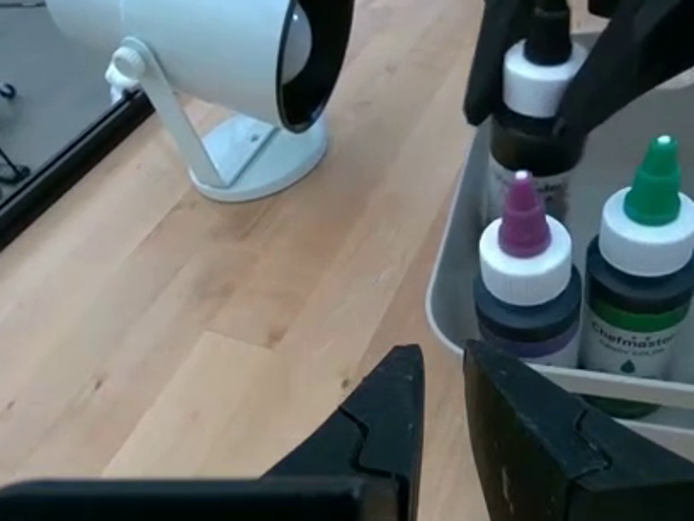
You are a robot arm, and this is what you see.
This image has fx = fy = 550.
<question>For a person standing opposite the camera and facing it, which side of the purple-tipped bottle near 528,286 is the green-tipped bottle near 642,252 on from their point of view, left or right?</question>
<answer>left</answer>
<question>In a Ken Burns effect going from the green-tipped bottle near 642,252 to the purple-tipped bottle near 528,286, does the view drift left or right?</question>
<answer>left</answer>
